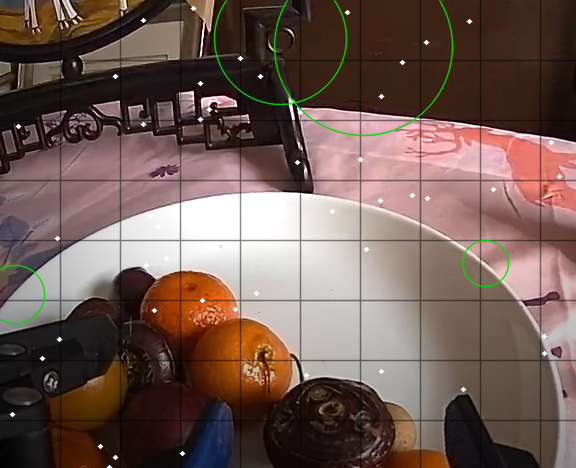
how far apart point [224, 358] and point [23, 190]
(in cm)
32.7
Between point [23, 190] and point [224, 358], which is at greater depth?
point [23, 190]
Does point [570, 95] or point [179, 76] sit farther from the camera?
point [570, 95]
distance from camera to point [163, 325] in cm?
20.1
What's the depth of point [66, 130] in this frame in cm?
40.2
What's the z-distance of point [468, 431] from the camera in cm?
9.3
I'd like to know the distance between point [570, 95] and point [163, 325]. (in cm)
96.8
